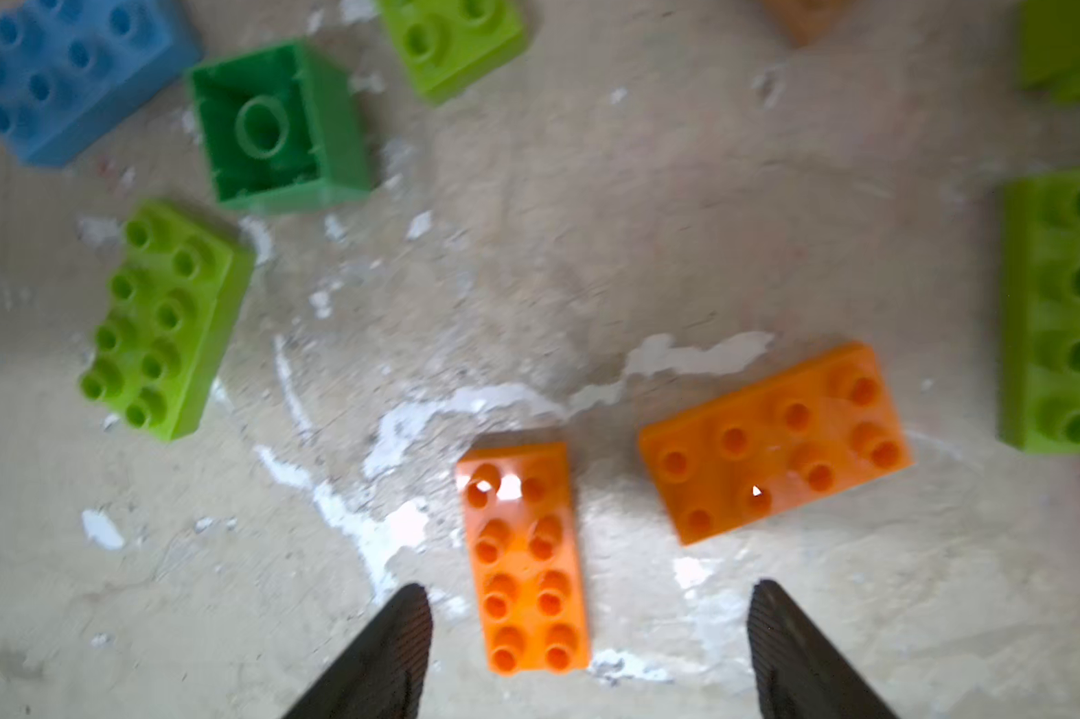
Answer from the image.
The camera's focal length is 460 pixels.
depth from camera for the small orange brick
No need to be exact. 5 inches
